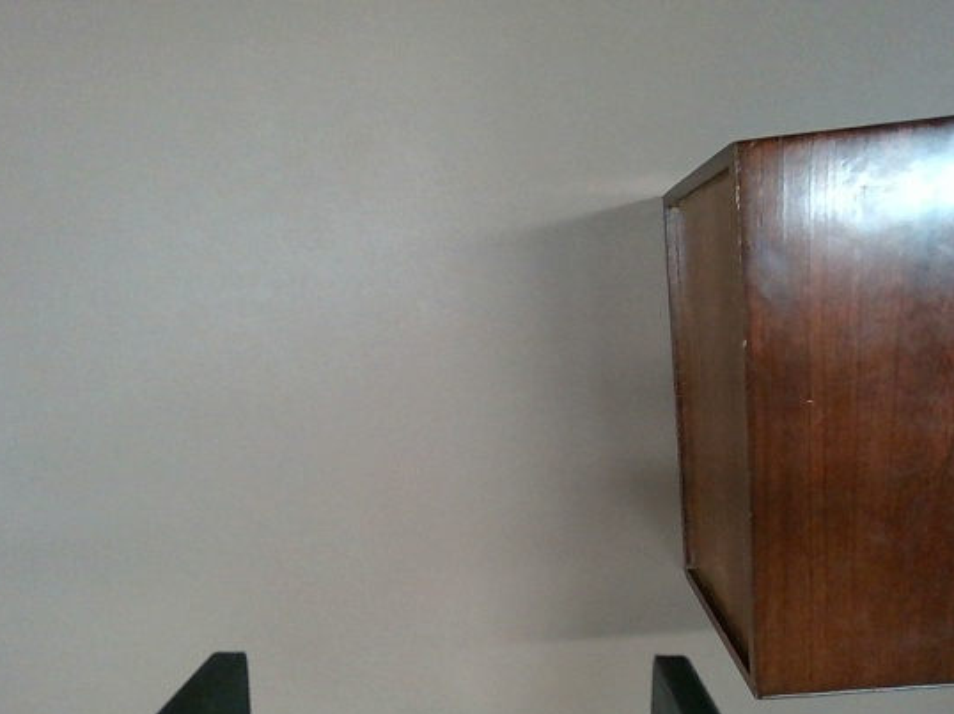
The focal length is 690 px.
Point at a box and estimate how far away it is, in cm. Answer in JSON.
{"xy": [878, 392], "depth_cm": 40.1}
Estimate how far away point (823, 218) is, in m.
0.38
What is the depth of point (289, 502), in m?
0.65
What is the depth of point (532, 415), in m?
0.63
